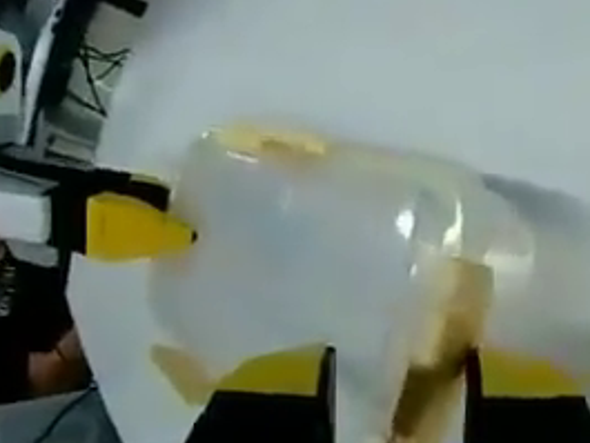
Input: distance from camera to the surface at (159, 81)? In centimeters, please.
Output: I'd say 56.5 cm.
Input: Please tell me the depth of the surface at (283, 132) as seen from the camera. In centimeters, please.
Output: That's 31.2 cm.
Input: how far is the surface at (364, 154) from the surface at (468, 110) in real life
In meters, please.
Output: Straight line: 0.063 m.
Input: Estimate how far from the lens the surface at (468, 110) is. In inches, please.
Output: Somewhere near 7.8 in.
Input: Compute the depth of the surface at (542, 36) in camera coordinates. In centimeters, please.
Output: It's about 17.1 cm away.
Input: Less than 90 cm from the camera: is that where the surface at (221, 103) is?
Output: Yes
